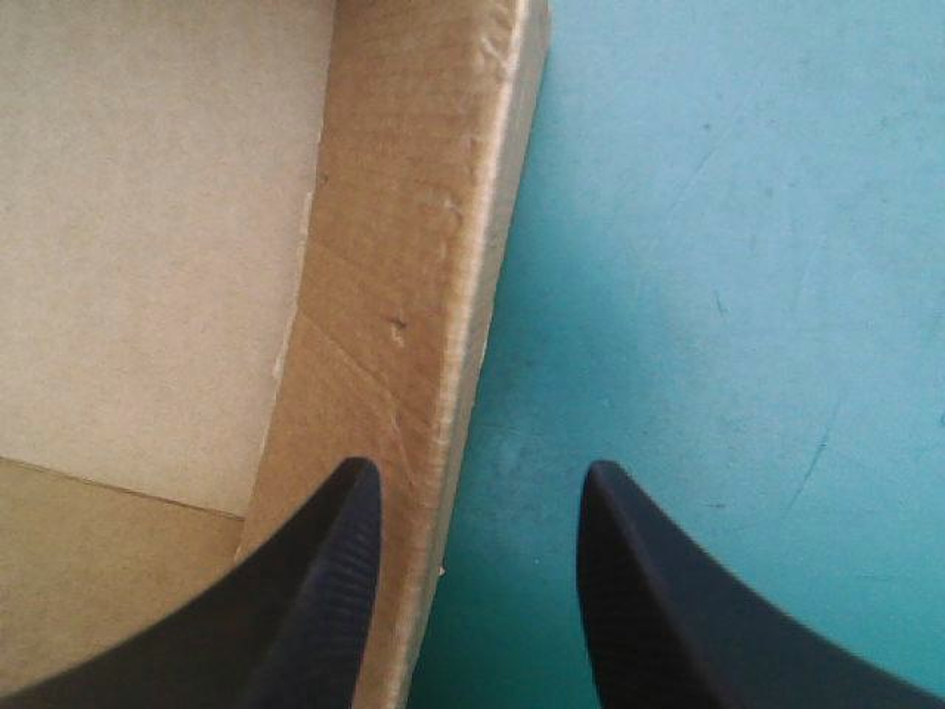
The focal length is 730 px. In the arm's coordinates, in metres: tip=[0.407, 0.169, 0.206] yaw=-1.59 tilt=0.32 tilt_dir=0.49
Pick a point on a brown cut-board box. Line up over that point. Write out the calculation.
Brown cut-board box: at (192, 169)
Spot straight below the gripper: (530, 389)
Error right in the picture ≈ -0.112 m
Error up in the picture ≈ 0.070 m
Picture right, in the arm's axes = (cos(yaw), sin(yaw)) = (cos(-1.59), sin(-1.59)) = (-0.019, -1.000)
Picture up, in the arm's axes = (-sin(yaw), cos(yaw)) = (1.000, -0.019)
Move = error right × picture right + error up × picture up = -0.112 × (-0.019, -1.000) + 0.070 × (1.000, -0.019) = (0.072, 0.111) m
Goal = tip + move = (0.407, 0.169) + (0.072, 0.111) = (0.479, 0.280) m
Length of the move = √(0.072² + 0.111²) = 0.132 m
Lined up already (within 0.02 m)? 0.132 ≥ 0.02, so no
